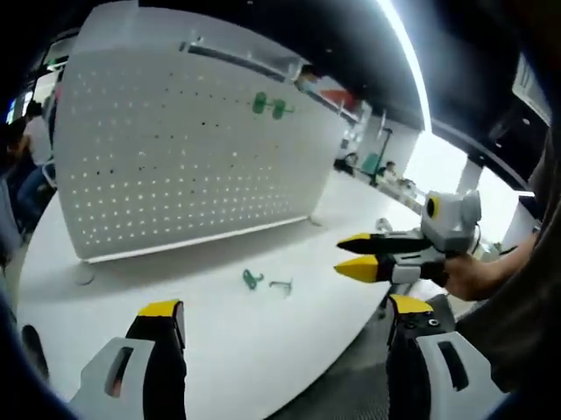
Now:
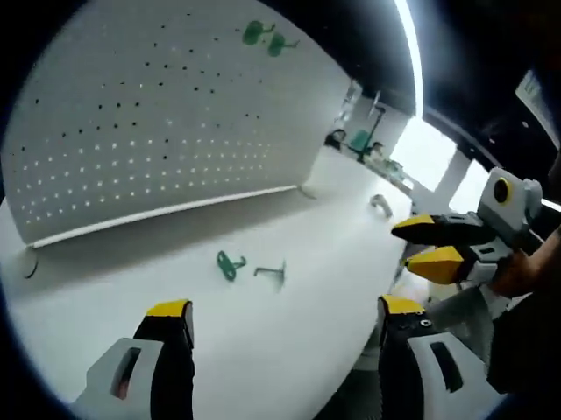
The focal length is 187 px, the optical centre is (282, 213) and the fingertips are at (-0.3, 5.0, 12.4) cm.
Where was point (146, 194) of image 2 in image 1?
[178, 223]
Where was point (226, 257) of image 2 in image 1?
[250, 274]
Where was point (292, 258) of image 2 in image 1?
[299, 274]
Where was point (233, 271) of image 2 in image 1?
[255, 283]
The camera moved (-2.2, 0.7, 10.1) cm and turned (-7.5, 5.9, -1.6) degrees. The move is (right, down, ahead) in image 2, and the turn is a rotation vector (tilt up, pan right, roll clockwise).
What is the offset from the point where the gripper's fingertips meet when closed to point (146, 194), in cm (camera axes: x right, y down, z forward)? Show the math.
Match in image 1: (178, 223)
Lens distortion: too large to triangulate
Depth by eye ~ 22.7 cm
Right of the camera ~ -20.6 cm
Down from the camera ~ -2.9 cm
From the fingertips = (right, down, depth) - fingertips = (-20.6, -2.9, 22.7) - (-0.3, 5.0, 12.4) = (-20.3, -7.9, 10.3) cm
Between the fingers? no
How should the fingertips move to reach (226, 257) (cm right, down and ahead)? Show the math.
Match in image 1: (250, 274)
Lens distortion: small
Without the rotation = (250, 274) rotated by (7.5, -5.9, 1.6) degrees = (230, 248)
Shift in y = 248 - 257 = -9 px, too small to triangulate
Depth by eye ~ 23.0 cm
Right of the camera ~ -7.3 cm
Down from the camera ~ 5.7 cm
From the fingertips = (right, down, depth) - fingertips = (-7.3, 5.7, 23.0) - (-0.3, 5.0, 12.4) = (-7.0, 0.7, 10.6) cm
Between the fingers? no
